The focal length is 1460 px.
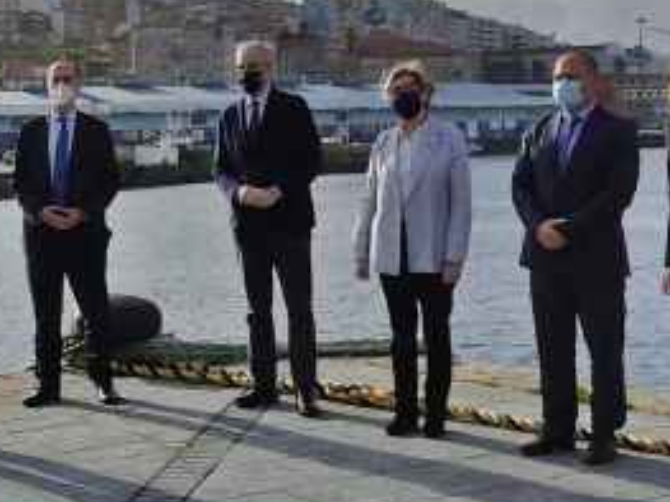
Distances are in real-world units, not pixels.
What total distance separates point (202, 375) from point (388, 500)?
3.19 m

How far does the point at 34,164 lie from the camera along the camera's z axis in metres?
8.16

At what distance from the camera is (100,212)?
8297 millimetres

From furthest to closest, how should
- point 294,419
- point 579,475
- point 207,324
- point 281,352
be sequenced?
point 207,324, point 281,352, point 294,419, point 579,475

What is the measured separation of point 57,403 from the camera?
8.24 m

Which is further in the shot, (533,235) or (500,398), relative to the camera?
(500,398)

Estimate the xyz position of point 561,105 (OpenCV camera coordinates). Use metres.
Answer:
(1.02, -0.66, 6.78)

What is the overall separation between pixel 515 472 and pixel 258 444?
1.28m

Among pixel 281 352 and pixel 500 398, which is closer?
pixel 500 398

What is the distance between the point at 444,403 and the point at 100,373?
2.12 m

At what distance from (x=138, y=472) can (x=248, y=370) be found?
2.93 m

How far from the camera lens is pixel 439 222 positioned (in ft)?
23.8

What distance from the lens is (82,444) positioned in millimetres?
7071

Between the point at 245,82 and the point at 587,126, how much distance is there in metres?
1.89

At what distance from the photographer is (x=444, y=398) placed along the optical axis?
7.34 meters

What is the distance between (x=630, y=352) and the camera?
23.3 meters

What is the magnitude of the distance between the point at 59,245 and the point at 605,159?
3149 mm

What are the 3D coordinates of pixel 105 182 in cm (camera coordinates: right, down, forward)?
(-130, -39, 824)

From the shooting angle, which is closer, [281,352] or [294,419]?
[294,419]

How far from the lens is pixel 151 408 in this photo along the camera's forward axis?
803cm

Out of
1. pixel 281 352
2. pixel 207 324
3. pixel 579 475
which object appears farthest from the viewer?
pixel 207 324

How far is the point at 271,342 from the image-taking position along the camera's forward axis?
8.06 m

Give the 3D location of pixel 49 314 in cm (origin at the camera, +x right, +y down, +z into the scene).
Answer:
(-161, 36, 819)
